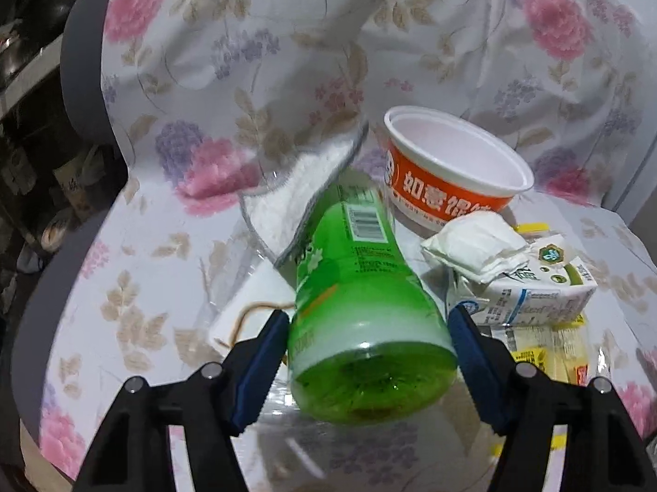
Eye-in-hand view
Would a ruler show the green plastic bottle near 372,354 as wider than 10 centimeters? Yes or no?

no

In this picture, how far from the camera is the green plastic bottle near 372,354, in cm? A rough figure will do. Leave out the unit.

8

